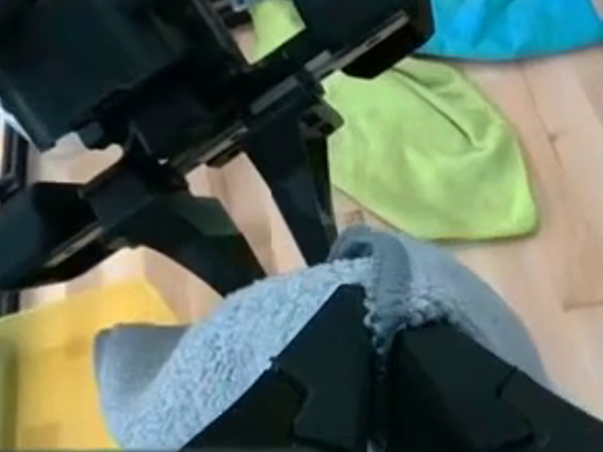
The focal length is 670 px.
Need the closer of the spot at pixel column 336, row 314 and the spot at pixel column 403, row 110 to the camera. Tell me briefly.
The spot at pixel column 336, row 314, by the look of it.
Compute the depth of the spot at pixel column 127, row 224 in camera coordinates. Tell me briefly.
It's about 23.0 cm away.
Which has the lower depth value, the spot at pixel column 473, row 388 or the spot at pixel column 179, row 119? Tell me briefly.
The closer one is the spot at pixel column 473, row 388.
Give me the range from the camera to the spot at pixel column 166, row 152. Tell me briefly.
About 23.3 cm from the camera.
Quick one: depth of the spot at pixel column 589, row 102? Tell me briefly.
About 58.7 cm.
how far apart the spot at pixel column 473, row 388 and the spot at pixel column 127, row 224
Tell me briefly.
Approximately 17.9 cm.
